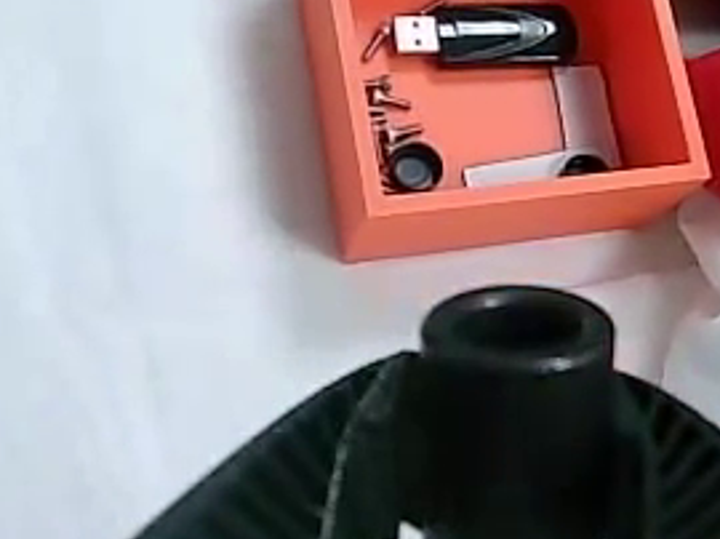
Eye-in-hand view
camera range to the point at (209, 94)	37 cm
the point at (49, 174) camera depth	36 cm
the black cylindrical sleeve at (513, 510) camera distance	13 cm
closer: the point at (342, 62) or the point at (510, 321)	the point at (510, 321)
